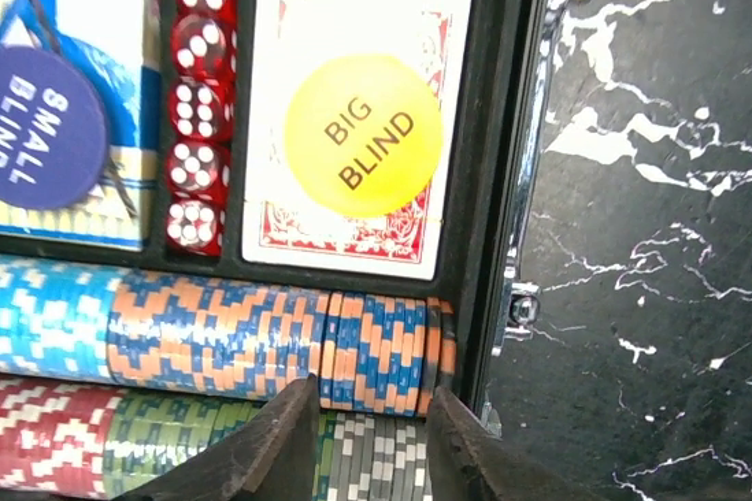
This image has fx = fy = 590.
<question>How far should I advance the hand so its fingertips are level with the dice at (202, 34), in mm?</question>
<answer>101 mm or so.</answer>
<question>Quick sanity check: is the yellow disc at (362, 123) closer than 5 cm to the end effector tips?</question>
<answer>no</answer>
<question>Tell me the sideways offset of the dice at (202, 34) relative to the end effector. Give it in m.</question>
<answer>0.051 m to the left.</answer>
